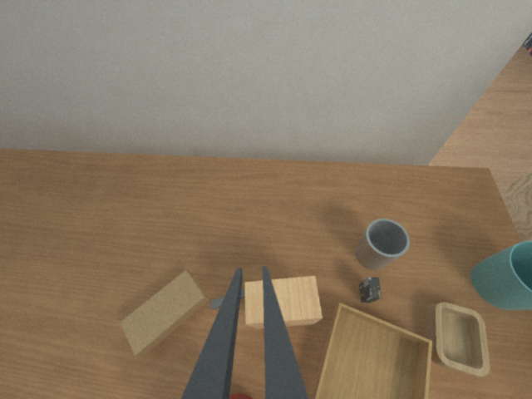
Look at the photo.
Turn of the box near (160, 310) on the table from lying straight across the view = 41°
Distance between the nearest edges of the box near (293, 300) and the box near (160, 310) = 0.082 meters
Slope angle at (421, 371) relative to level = 90°
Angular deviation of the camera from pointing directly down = 31°
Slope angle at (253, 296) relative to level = 0°
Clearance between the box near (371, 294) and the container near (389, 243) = 0.025 meters
